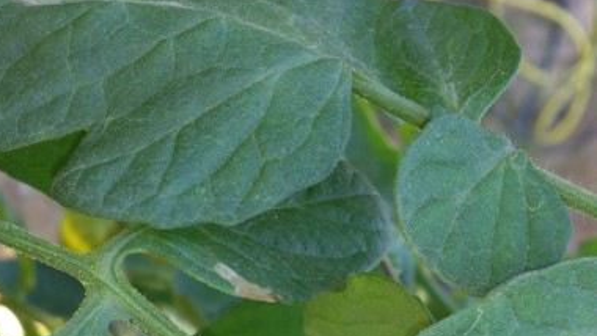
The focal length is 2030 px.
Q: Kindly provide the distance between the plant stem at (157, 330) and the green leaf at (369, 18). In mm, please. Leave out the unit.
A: 82
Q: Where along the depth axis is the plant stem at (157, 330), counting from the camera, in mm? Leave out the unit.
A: 363
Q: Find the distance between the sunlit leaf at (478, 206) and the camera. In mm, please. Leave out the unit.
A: 357
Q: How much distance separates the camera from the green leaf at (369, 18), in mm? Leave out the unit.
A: 397
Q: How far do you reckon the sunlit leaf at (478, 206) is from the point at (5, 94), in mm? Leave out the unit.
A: 85
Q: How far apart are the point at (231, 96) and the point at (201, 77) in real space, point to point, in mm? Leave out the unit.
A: 6
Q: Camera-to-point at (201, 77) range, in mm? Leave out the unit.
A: 360
